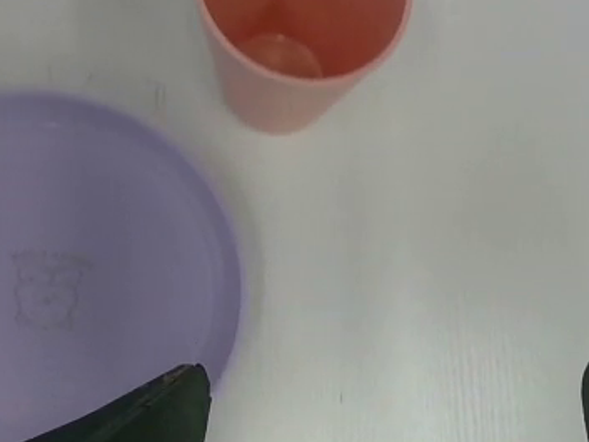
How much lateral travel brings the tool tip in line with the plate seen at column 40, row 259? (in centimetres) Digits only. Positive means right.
-18.5
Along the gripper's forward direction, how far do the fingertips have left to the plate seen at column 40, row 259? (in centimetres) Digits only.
14.9
